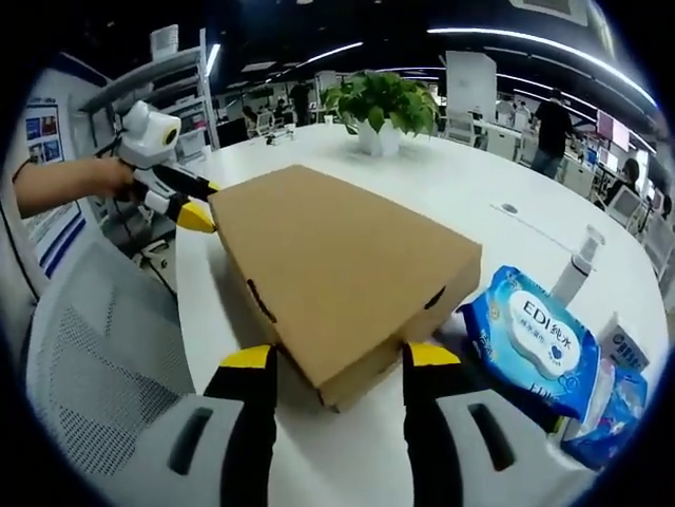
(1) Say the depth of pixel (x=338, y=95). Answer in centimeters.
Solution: ~57.5 centimeters
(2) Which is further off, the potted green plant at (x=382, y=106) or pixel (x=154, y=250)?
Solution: pixel (x=154, y=250)
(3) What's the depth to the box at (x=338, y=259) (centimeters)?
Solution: ~13.4 centimeters
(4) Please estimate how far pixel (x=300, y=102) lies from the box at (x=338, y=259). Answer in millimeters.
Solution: ~6919 millimeters
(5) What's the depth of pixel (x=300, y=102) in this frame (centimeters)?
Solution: ~543.3 centimeters
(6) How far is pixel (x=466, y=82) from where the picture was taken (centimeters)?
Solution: ~345.1 centimeters
